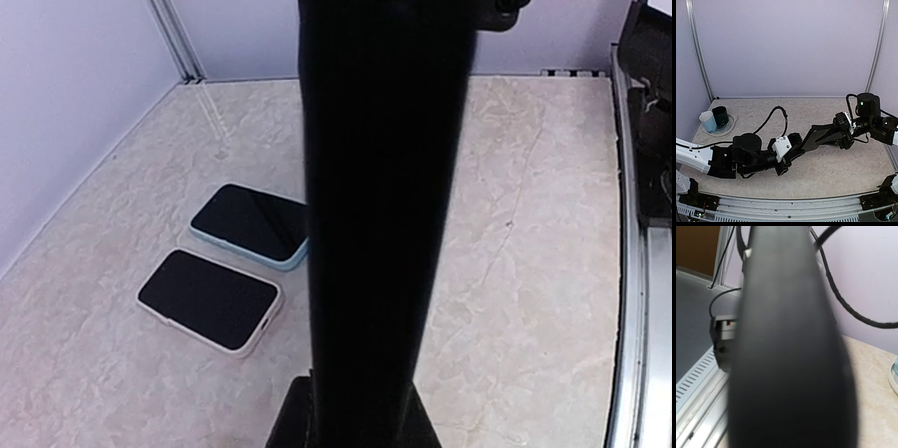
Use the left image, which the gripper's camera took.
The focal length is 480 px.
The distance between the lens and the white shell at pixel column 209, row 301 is 41.0 centimeters.
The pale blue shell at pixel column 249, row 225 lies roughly 39.3 centimeters from the fingertips.
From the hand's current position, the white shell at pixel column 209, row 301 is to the left.
